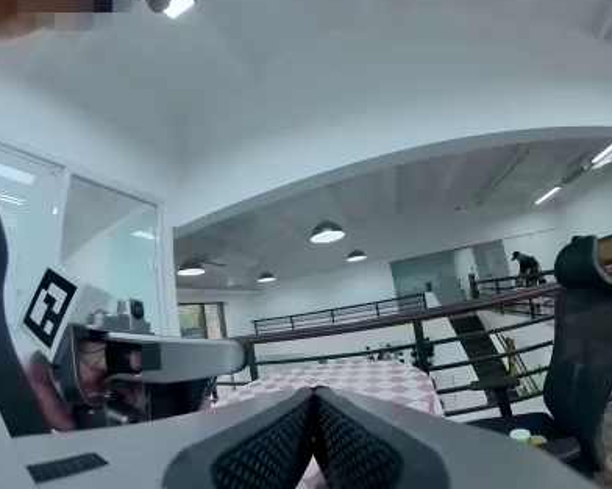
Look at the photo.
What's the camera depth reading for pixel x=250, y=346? About 1.81 m.
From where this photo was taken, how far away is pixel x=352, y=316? About 6.61 m.
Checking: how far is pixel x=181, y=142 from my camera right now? About 2.46 m.
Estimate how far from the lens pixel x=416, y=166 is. About 4.42 m.
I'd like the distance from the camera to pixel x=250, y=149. About 2.12 m.
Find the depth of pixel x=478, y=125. About 1.45 m.
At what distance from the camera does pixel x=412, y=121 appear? About 1.64 m.
